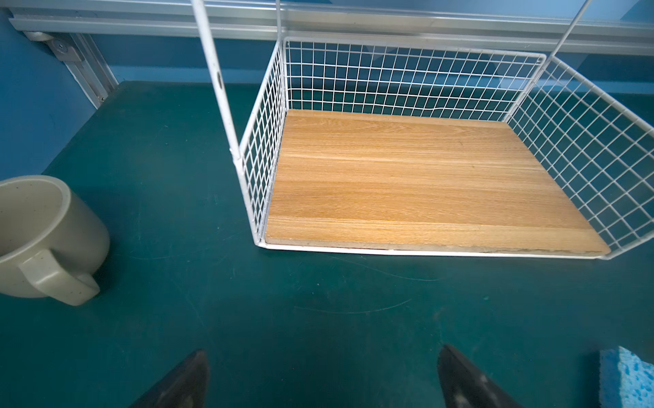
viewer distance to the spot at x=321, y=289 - 7.0 in
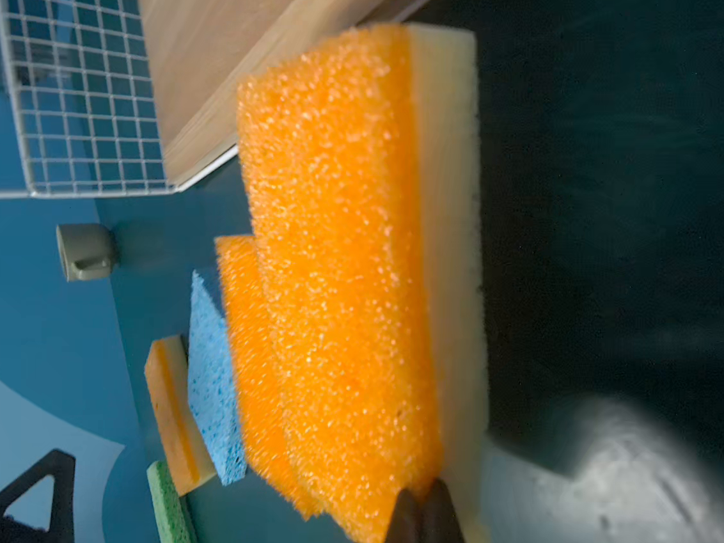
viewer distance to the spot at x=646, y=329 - 3.4 in
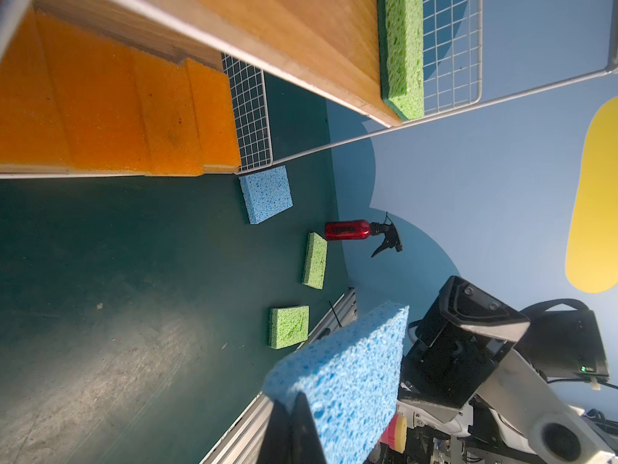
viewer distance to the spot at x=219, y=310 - 15.1 in
